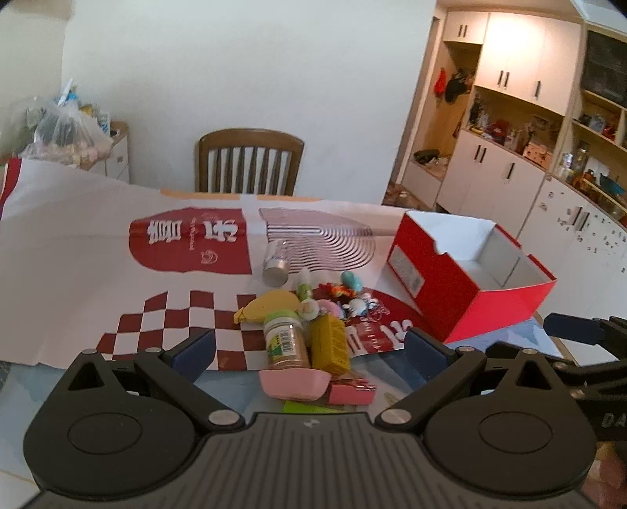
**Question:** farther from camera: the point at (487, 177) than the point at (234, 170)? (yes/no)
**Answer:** yes

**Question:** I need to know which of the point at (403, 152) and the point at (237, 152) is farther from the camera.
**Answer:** the point at (403, 152)

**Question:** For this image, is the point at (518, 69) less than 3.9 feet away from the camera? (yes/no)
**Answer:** no

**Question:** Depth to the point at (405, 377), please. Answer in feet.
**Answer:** about 1.1 feet

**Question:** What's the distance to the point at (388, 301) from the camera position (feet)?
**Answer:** about 1.5 feet

